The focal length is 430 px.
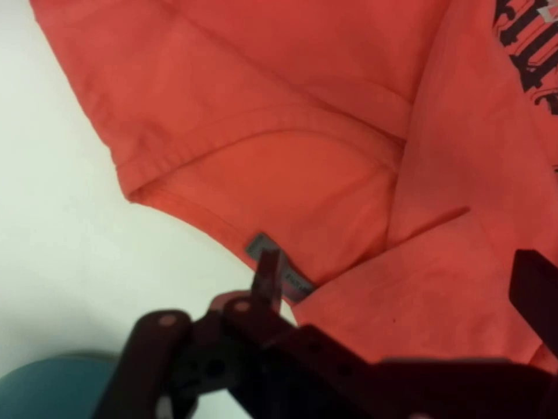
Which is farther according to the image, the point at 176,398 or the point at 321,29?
the point at 321,29

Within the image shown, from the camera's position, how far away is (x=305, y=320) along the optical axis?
0.708 ft

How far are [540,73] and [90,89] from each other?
219 millimetres

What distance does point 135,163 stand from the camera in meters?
0.213

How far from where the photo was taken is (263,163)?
8.52 inches

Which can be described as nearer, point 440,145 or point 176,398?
point 176,398

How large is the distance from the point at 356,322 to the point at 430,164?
88 millimetres

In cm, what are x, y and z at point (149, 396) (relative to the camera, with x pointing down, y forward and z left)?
(3.7, 8.6, 2.5)

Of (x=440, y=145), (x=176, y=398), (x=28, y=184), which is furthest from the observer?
(x=28, y=184)

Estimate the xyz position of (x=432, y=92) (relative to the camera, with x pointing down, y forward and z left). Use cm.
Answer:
(-5.5, 19.5, -7.2)

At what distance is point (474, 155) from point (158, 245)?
0.546ft

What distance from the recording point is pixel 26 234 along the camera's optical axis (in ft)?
0.754

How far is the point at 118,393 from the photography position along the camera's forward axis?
87mm

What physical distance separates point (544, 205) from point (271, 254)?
148mm

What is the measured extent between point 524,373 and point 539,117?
0.165 meters

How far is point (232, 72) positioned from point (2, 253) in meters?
0.151

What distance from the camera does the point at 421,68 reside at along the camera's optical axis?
0.652 feet

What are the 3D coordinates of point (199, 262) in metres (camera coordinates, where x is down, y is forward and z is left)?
(0.028, 0.228, 0.041)

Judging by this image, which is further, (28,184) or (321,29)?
(28,184)

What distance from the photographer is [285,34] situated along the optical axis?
0.669ft

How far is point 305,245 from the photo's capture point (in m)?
0.221

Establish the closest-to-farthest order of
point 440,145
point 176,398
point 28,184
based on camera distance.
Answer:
point 176,398
point 440,145
point 28,184

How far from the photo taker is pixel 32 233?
23.0 cm
